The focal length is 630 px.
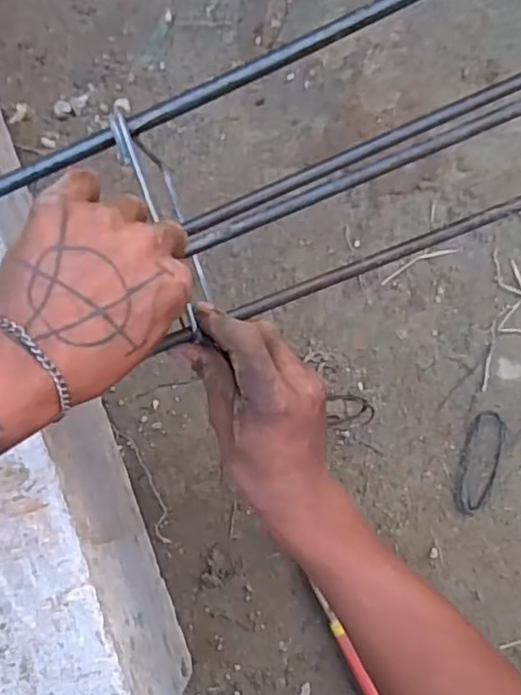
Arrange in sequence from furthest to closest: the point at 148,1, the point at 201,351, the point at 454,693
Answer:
the point at 148,1 → the point at 201,351 → the point at 454,693

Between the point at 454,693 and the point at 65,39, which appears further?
the point at 65,39

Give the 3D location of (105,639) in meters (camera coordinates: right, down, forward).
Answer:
(-0.091, 0.173, 0.342)

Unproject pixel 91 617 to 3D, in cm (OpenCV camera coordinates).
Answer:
(-9.9, 16.0, 34.4)

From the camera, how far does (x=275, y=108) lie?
0.613 m

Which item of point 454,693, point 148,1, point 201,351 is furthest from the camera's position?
point 148,1

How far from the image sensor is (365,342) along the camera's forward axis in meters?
0.570

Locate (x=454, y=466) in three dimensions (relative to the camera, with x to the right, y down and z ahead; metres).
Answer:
(0.167, 0.109, 0.539)

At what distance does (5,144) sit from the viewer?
60.9cm

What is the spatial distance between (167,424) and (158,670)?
22.4cm

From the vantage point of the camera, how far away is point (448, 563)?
0.518 m

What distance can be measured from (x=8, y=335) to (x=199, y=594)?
1.174 feet

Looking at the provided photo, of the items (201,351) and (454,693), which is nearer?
(454,693)

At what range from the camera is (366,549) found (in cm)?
34.5

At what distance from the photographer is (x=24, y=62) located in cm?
68.1

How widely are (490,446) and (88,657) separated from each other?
371 mm

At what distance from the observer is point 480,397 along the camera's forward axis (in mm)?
552

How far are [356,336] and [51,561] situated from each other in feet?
1.081

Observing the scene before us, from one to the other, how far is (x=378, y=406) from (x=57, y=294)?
13.83 inches

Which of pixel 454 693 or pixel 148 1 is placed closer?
pixel 454 693

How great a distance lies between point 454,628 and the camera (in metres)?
0.317

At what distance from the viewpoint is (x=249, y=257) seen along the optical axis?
0.590m

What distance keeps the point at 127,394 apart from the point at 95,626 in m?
0.264
